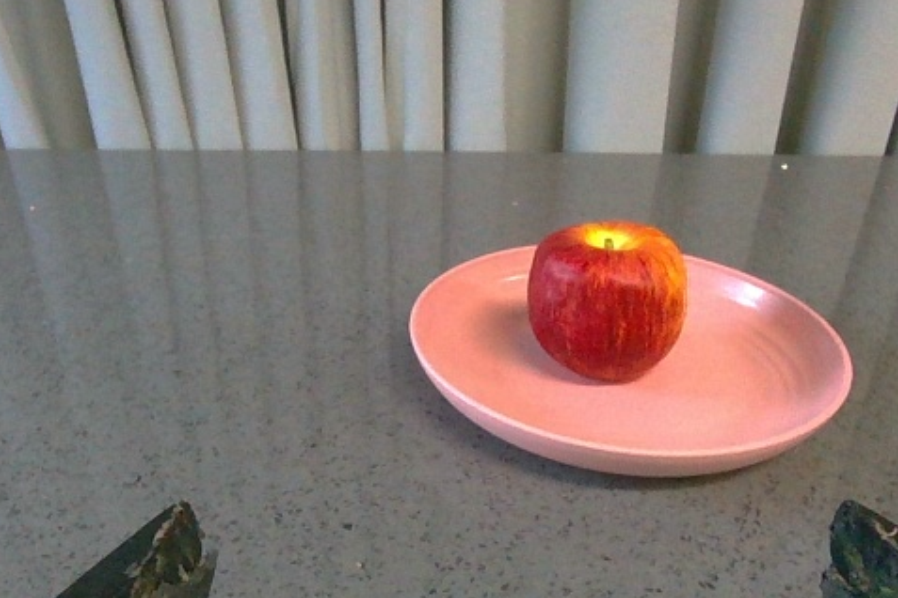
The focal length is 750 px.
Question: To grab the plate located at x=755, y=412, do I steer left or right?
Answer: right

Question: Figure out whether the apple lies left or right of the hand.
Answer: right

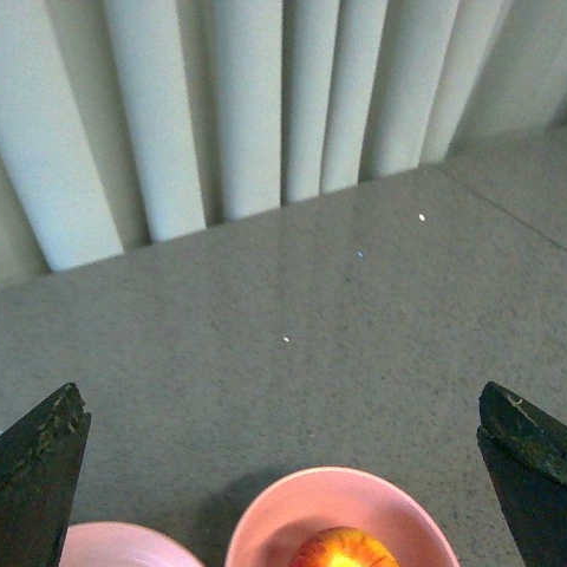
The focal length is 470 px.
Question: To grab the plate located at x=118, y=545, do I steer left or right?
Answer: left

